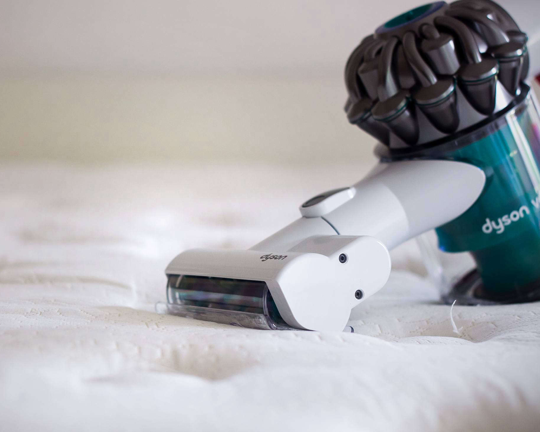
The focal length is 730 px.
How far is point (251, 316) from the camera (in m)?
0.559
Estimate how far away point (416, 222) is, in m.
0.674
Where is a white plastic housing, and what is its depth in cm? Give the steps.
Position in the image: (301, 276)
Edge pixels: (167, 267), (386, 280)
Size in pixels = sqrt((386 - 167)**2 + (280 - 267)**2) = 219 px
True size ~ 17.0 cm
Depth = focal length * true size / size in pixels = 730 * 17.0 / 219 = 56.7 cm
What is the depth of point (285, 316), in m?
0.545
